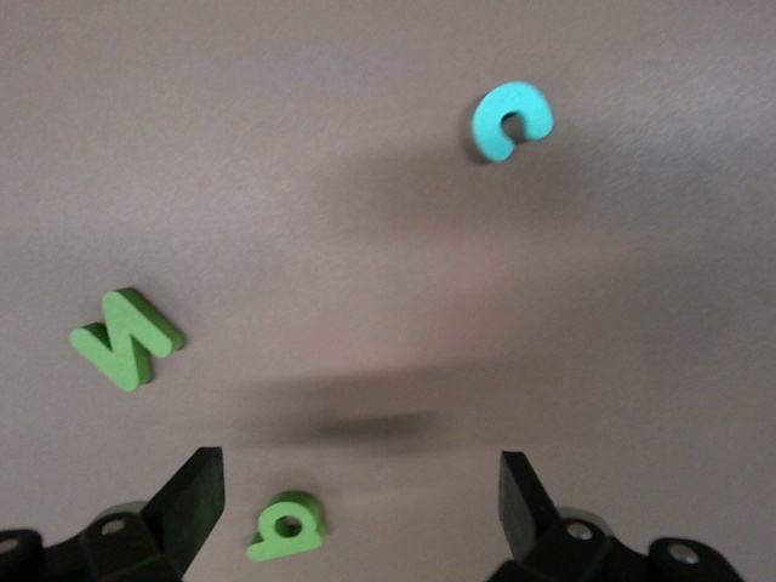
What's the tool-frame vertical offset between the gripper's line and the green letter at pixel column 287, row 526?
0.038 metres down

Do we move right or left to line up with the green letter at pixel column 287, row 526?
left

how far forward must the claw go to be level with the green letter at pixel column 287, row 526
roughly 0.029 metres

